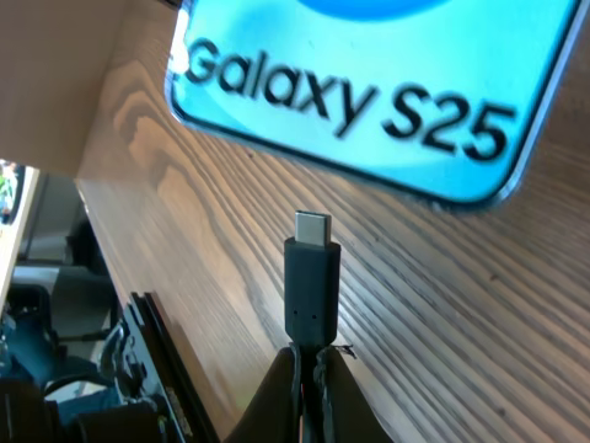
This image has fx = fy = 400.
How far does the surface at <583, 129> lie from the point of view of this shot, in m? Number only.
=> 0.146
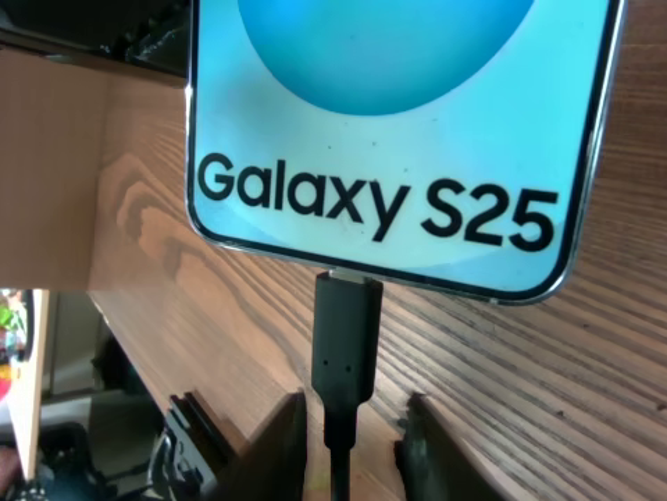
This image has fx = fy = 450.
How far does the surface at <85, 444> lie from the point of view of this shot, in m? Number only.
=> 1.979
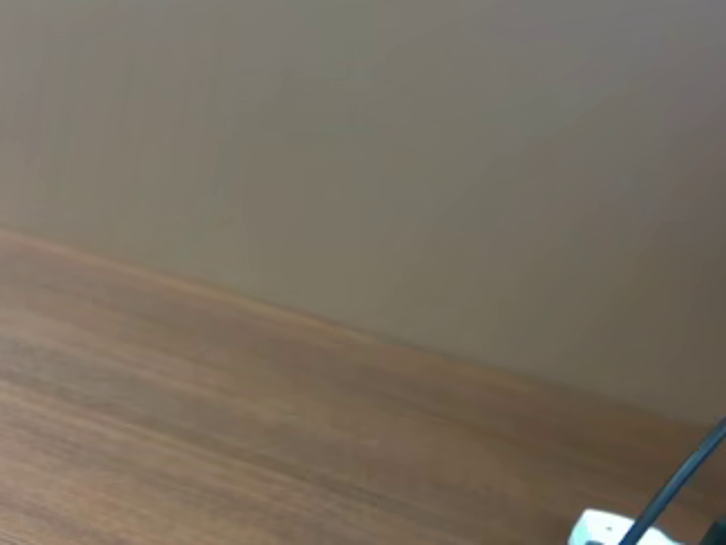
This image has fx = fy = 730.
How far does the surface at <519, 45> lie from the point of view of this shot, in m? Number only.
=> 0.558
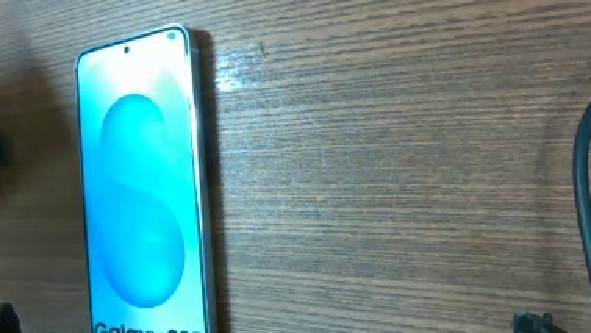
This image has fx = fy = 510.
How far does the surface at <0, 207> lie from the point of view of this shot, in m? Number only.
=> 0.271
